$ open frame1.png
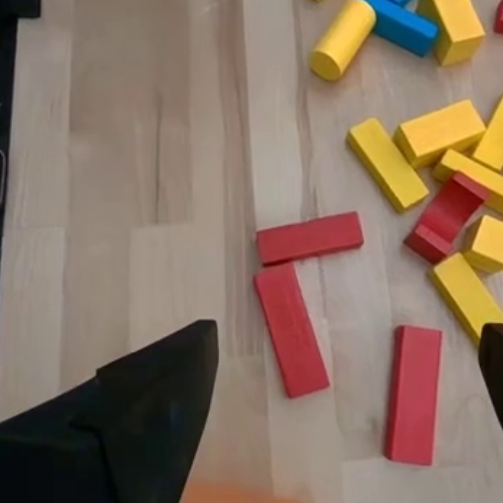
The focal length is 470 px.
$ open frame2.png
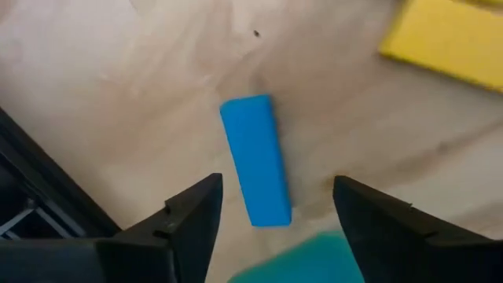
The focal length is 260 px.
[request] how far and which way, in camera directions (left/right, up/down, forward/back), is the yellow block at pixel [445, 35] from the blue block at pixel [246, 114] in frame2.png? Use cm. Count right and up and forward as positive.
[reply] [+8.0, +2.9, -2.6]
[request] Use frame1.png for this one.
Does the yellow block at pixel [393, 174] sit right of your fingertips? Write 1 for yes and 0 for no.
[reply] 1
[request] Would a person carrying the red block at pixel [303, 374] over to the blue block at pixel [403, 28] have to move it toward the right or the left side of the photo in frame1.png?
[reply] right
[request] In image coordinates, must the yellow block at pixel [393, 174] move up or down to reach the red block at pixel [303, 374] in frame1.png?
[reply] down
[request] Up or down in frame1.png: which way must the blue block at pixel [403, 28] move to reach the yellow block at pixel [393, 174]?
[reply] down
